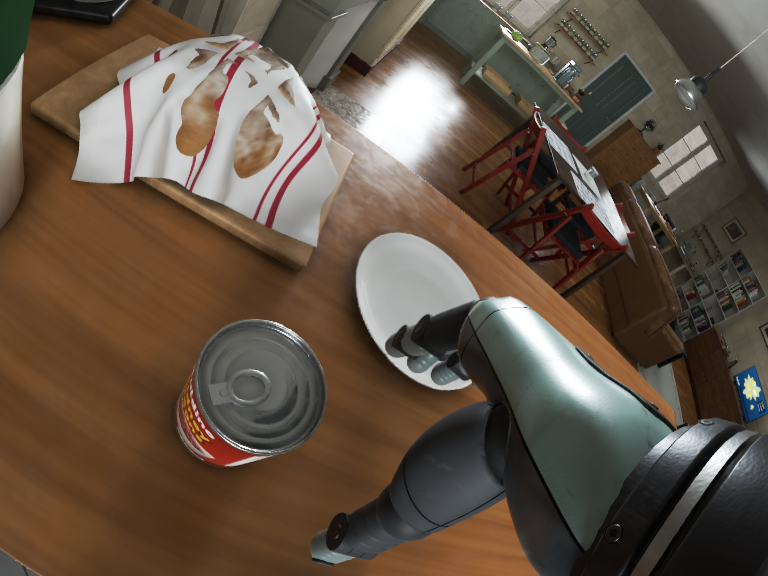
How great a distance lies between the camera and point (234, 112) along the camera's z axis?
0.946ft

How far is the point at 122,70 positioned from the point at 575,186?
7.419 feet

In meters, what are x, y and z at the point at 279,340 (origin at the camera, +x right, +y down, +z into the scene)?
(-0.060, 0.030, 0.213)

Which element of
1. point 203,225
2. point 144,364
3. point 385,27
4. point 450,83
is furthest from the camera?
point 450,83

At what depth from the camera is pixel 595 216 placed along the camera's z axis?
1.939 metres

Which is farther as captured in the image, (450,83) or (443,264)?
(450,83)

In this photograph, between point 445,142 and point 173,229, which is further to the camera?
point 445,142

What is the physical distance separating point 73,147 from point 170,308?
8.10 inches

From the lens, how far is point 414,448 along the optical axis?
0.104 metres

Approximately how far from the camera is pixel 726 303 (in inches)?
202.04

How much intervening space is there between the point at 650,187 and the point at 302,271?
8637 mm

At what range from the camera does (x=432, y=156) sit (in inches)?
107.38

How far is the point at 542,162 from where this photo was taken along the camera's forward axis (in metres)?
2.813

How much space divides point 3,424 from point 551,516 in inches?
12.35

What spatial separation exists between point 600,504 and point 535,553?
0.069ft

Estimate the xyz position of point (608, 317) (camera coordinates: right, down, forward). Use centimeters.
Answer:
(228.1, 30.0, 345.5)

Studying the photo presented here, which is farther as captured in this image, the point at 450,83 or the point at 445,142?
the point at 450,83

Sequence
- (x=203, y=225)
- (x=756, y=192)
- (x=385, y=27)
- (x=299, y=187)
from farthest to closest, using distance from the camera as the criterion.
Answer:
(x=756, y=192), (x=385, y=27), (x=299, y=187), (x=203, y=225)

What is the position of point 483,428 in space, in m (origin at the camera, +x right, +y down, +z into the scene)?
(0.025, 0.036, 0.091)

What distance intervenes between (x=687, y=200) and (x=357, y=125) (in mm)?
7966

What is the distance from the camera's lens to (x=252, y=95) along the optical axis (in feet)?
0.979

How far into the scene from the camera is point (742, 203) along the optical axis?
18.689 feet

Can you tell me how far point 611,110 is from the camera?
5.766 m
